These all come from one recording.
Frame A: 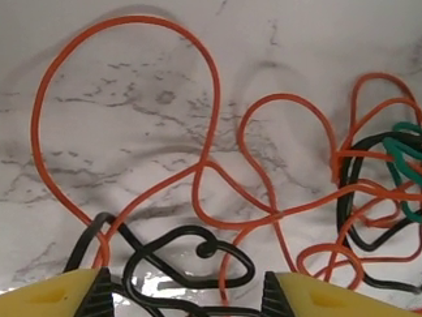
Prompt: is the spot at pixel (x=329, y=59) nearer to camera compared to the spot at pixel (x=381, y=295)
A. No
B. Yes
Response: B

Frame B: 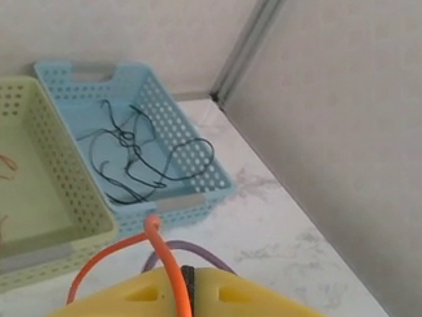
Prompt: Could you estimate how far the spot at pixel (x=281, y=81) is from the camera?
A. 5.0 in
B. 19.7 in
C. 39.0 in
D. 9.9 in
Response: C

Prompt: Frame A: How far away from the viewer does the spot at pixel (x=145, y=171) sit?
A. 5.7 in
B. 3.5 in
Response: A

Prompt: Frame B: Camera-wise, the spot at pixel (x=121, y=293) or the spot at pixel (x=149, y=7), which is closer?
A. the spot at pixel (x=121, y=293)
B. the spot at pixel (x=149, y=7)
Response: A

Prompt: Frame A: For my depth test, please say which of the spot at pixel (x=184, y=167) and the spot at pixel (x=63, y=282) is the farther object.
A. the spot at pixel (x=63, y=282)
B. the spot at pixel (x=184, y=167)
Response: B

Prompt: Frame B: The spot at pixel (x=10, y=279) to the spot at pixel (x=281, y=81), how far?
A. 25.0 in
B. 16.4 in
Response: A

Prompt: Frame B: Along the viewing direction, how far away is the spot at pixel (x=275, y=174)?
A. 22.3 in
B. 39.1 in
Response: B

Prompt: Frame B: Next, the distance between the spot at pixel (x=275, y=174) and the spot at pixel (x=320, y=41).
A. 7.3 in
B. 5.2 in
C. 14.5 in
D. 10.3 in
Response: D

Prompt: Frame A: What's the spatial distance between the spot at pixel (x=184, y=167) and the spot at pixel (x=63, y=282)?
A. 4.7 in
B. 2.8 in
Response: B

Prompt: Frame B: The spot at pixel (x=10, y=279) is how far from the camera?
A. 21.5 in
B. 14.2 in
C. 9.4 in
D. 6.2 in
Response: A

